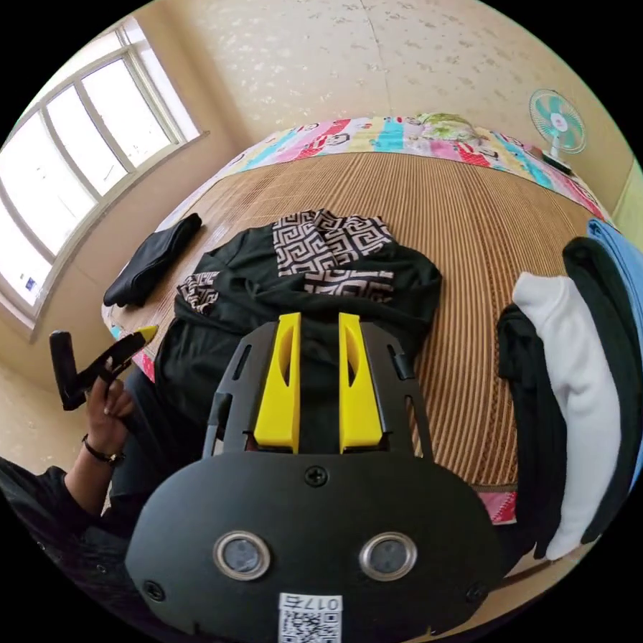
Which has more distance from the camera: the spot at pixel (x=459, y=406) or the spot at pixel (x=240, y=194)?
the spot at pixel (x=240, y=194)

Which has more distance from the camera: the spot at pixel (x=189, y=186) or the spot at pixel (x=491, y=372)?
the spot at pixel (x=189, y=186)

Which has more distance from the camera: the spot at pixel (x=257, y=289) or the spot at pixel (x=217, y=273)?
the spot at pixel (x=217, y=273)

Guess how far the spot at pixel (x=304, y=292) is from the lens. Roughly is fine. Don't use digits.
eleven inches

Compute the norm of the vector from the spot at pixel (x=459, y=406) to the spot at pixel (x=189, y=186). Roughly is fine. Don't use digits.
seventy inches

